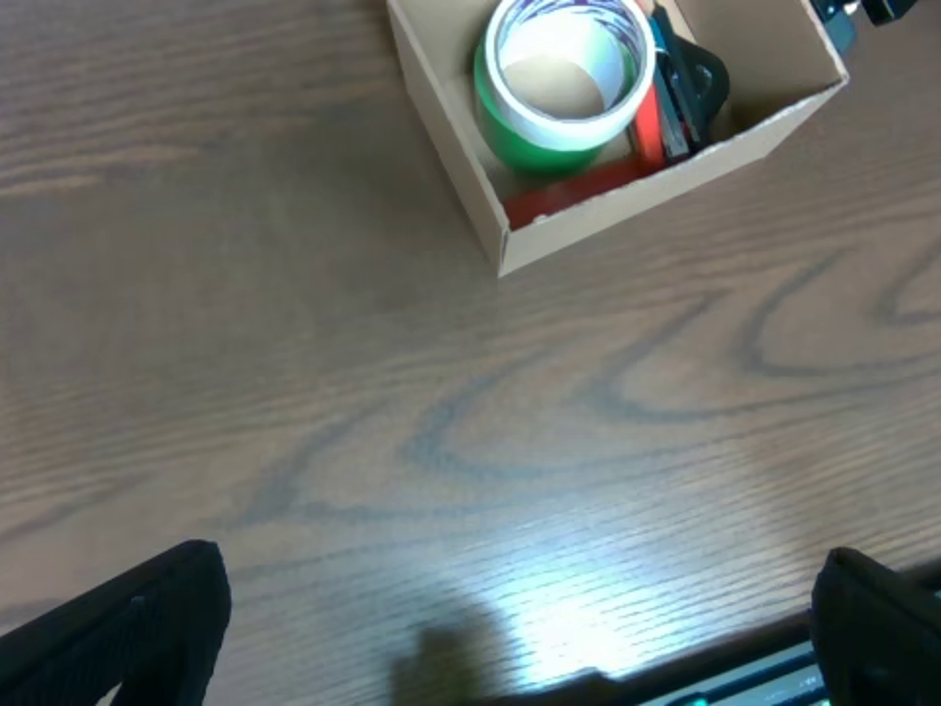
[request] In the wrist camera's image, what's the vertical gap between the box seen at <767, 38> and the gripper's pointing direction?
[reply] Should be 7.6 centimetres up.
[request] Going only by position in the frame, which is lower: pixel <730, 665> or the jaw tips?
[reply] In the frame, pixel <730, 665> appears lower than the jaw tips.
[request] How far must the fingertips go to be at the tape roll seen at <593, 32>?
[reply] 34.2 centimetres away.
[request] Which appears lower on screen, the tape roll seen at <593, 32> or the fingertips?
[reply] In the picture, the fingertips appear lower than the tape roll seen at <593, 32>.
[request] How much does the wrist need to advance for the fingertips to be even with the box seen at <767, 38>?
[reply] 32.0 centimetres more.
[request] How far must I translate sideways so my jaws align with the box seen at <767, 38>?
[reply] It comes to 13.8 centimetres right.
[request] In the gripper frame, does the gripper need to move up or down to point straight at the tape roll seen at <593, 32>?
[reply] It's up in the gripper's frame.
